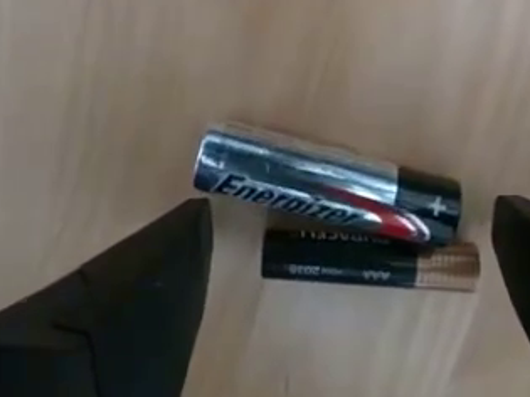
Q1. Let me know the length of the silvery battery at (259, 165). Tell me briefly.
A1. Physically, the silvery battery at (259, 165) is about 4.6 cm in length.

Q2. Would the silvery battery at (259, 165) make it through a 3 cm-wide passage? Reply YES or NO.
A2. YES.

Q3. In the real world, how long is the small battery at (327, 256)? Tell me briefly.
A3. Taking its longest dimension, the small battery at (327, 256) measures about 3.9 cm.

Q4. depth of the small battery at (327, 256)
Tell me briefly.
A4. The small battery at (327, 256) lies at roughly 9.8 cm from the camera.

Q5. Compute the depth of the silvery battery at (259, 165) in camera coordinates. Tell me briefly.
A5. The range from the camera to the silvery battery at (259, 165) is 9.0 cm.

